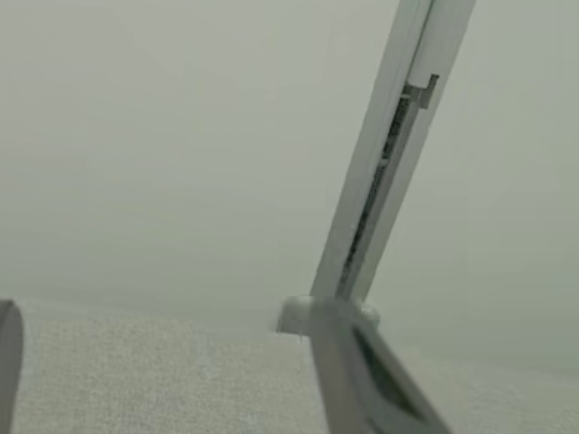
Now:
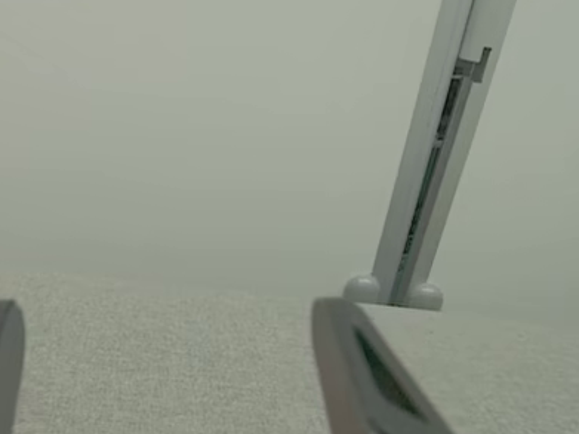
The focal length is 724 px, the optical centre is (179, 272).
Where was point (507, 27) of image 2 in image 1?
[456, 53]
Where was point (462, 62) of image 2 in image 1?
[410, 87]
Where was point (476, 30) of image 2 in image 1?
[425, 55]
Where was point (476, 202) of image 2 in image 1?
[417, 227]
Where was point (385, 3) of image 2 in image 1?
[337, 24]
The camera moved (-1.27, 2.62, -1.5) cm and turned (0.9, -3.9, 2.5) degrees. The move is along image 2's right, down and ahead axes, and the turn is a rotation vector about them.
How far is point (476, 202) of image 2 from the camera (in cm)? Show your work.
In image 1: (417, 227)
Lens distortion: small
With the camera's turn undone = (417, 227) rotated by (-0.9, 3.9, -2.5) degrees = (471, 226)
Shift in y = 226 − 202 = 24 px
Pixels from centre = 226 − 272 = -46 px
Depth = (focal length × move down − pixels from centre × move ahead) / shift = (724 × 2.62 − (-46) × (-1.5)) / 24 = (1896.88 − 69) / 24 = 1827.88 / 24 = 76.2 cm
